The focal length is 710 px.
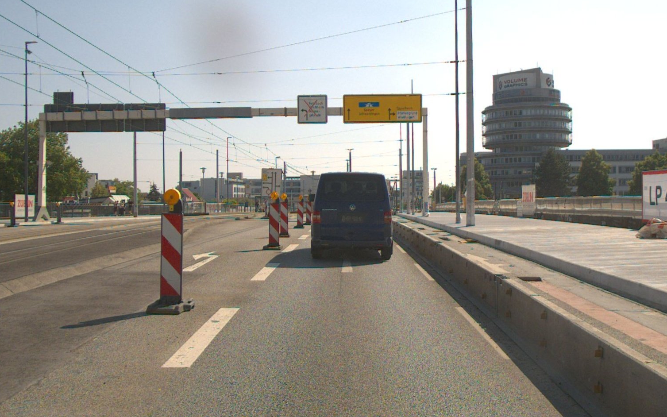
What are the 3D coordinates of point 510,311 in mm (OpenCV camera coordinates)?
(1921, 1067, 7748)

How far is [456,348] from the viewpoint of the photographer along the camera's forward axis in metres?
6.88

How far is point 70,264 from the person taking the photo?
43.2ft

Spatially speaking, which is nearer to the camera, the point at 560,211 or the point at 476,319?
the point at 476,319

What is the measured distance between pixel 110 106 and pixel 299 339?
50248 millimetres

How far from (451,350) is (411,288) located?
173 inches

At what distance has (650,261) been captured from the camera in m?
13.6

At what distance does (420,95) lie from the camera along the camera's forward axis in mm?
52345

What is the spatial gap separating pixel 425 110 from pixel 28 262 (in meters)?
41.5

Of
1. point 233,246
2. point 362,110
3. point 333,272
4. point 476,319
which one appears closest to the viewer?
point 476,319

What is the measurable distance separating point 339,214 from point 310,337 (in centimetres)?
781

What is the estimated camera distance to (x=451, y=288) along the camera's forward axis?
1142cm

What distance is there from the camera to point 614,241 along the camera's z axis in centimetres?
1843

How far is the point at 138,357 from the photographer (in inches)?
265

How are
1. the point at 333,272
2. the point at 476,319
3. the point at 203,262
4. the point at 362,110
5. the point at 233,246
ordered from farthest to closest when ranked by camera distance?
1. the point at 362,110
2. the point at 233,246
3. the point at 203,262
4. the point at 333,272
5. the point at 476,319

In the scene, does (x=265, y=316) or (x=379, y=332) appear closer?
(x=379, y=332)

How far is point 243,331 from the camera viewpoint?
25.8 ft

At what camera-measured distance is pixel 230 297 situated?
10.4m

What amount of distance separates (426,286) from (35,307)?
5820mm

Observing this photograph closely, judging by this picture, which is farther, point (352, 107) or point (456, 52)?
point (352, 107)

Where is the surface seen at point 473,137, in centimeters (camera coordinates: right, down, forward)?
(619, -301, 3142)

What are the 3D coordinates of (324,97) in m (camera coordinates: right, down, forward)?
(-0.64, -7.84, 52.64)

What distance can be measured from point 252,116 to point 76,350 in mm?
46966
